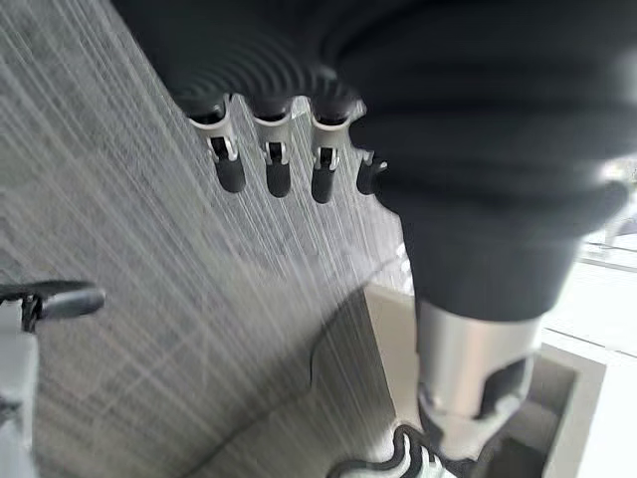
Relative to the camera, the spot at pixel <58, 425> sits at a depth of 599 mm.
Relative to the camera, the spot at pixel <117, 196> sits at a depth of 590 mm.
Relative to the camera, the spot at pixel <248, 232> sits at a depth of 818 mm.
